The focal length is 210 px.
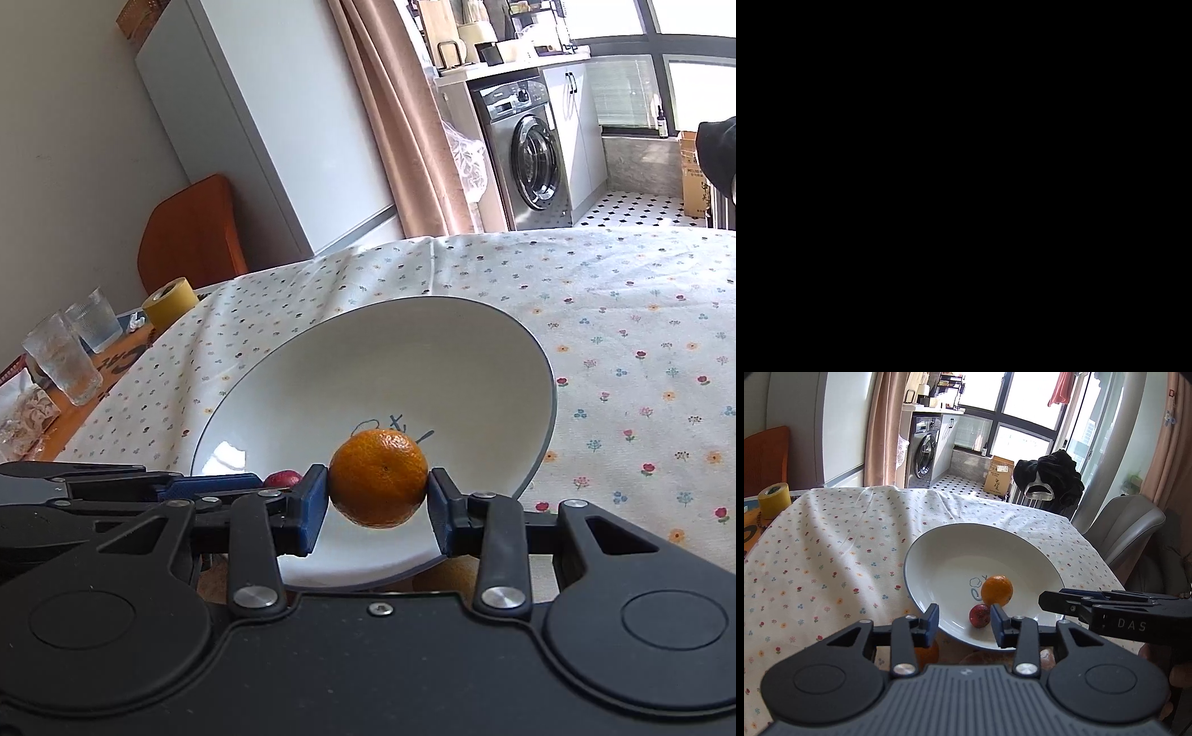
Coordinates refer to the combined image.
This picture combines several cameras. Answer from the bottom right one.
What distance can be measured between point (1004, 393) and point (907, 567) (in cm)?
279.4

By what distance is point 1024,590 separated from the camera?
11.29 inches

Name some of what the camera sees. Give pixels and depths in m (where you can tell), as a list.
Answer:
- white plate (940, 551): 0.286 m
- grey chair (1127, 528)
- small dark red fruit (980, 615): 0.213 m
- yellow tape roll (774, 499)

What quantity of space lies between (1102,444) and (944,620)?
5.228 feet

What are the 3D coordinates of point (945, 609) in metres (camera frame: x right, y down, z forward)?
(-0.023, 0.058, 0.234)

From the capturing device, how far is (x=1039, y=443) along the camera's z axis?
2.356m

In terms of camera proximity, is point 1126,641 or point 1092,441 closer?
point 1126,641

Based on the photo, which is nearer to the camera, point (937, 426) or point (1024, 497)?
point (1024, 497)

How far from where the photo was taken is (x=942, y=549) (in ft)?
0.953

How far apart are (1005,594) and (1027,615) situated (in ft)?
0.189

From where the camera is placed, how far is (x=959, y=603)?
247 mm

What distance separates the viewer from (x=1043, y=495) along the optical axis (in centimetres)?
113.9

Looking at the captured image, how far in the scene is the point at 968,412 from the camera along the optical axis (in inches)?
89.06

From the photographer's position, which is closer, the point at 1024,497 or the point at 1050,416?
the point at 1024,497

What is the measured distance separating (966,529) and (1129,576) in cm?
135.2

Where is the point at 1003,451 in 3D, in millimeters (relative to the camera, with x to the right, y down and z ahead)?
(516, -1466, 2549)

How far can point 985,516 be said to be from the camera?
1.460 feet

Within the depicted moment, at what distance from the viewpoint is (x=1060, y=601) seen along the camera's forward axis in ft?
0.536
